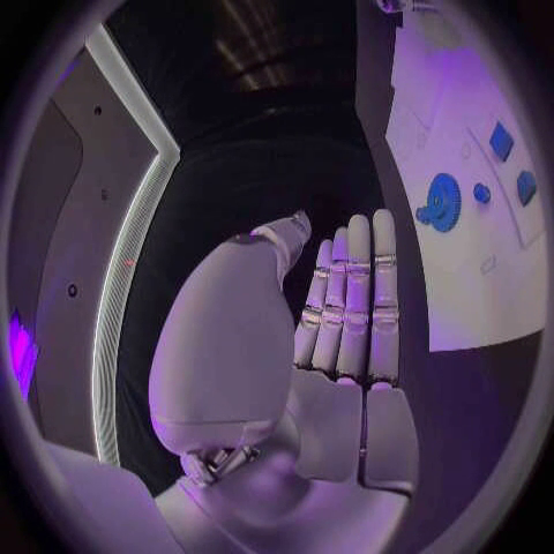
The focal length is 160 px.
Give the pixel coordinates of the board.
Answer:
[462, 289]

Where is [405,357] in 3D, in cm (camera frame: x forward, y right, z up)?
(22.9, 24.8, -12.4)

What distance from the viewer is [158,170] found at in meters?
1.11

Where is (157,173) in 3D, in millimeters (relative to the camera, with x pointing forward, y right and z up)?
(1103, -1163, 803)

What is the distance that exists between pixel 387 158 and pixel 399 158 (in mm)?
88

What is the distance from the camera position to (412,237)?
22.2 cm

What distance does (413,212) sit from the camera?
0.669 feet

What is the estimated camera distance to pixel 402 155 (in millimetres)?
215

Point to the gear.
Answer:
[441,202]

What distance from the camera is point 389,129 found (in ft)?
0.80

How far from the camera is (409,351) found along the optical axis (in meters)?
0.22

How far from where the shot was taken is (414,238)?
21.4 centimetres

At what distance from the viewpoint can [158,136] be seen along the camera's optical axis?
105.5cm
